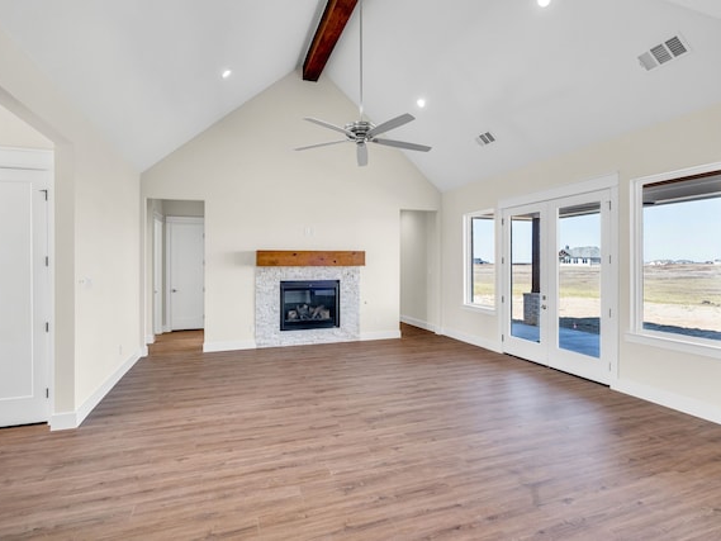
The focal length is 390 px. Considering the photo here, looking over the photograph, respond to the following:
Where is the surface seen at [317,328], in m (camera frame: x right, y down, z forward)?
(-0.79, 1.05, 6.95)

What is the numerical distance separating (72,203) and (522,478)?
4.11 metres

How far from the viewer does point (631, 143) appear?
4394mm

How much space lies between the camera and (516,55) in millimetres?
4376

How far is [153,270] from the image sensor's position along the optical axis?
23.6 feet

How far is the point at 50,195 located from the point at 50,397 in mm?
1780

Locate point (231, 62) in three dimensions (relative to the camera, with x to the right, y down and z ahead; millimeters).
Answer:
(-1572, -2517, 4630)

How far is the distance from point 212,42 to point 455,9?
2677 millimetres

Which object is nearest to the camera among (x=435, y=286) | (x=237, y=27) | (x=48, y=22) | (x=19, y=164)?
(x=48, y=22)

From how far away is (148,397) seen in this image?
4085 millimetres

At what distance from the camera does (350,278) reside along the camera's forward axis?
23.3 feet

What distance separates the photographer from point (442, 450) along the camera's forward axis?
3.00 meters

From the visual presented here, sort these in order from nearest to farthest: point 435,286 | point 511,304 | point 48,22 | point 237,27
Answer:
1. point 48,22
2. point 237,27
3. point 511,304
4. point 435,286

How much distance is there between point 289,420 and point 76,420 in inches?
72.4

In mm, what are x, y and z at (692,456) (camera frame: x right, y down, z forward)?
(2464, 1387, 2977)

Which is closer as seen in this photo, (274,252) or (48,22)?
(48,22)

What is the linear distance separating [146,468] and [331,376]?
8.28 ft

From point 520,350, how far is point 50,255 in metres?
5.97

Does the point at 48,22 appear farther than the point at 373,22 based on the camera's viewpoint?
No

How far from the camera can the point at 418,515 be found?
2219 millimetres

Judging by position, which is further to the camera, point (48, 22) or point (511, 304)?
point (511, 304)

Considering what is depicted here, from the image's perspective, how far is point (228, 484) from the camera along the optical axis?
2484 millimetres

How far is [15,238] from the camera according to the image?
319 centimetres
